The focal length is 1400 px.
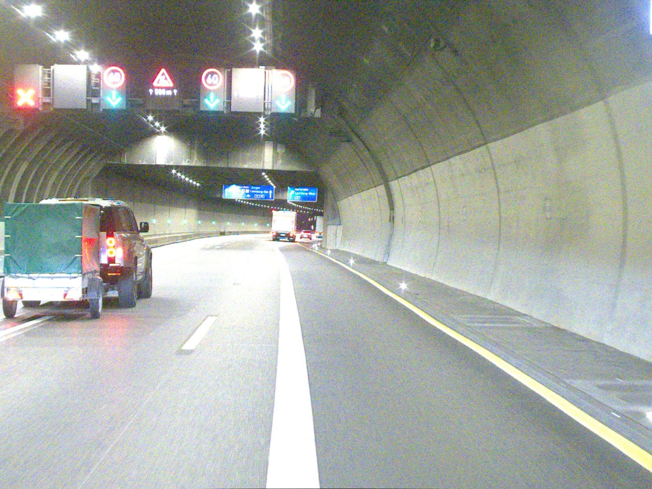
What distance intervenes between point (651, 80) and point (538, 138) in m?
7.72

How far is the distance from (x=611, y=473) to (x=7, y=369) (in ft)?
23.8

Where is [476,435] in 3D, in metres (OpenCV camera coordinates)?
(1.07, 1.34, 9.87)

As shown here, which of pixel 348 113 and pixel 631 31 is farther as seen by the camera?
pixel 348 113

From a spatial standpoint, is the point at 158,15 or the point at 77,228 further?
the point at 158,15

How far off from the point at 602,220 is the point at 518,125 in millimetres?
5539

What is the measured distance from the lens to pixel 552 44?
18838 millimetres

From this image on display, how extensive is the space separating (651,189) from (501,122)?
9577 millimetres

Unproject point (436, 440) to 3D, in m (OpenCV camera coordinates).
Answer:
(0.76, 1.34, 9.63)

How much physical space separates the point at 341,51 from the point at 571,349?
24.8 metres

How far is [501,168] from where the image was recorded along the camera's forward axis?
2769cm

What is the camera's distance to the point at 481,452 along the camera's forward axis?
29.7 ft

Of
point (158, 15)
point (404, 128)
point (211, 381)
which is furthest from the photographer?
point (158, 15)

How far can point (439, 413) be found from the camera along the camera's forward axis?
10938 millimetres

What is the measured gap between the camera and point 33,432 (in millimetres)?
9743

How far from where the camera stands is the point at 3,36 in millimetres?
42681

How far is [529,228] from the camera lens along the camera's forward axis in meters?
25.1

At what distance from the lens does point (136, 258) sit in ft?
75.8

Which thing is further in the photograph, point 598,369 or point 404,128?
point 404,128

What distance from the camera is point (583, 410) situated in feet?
36.5

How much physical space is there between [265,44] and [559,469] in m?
40.9

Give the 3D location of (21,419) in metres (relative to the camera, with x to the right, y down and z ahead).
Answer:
(-2.28, 1.30, 10.44)

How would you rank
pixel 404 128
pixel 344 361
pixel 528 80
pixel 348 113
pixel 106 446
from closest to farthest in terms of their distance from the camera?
pixel 106 446 < pixel 344 361 < pixel 528 80 < pixel 404 128 < pixel 348 113
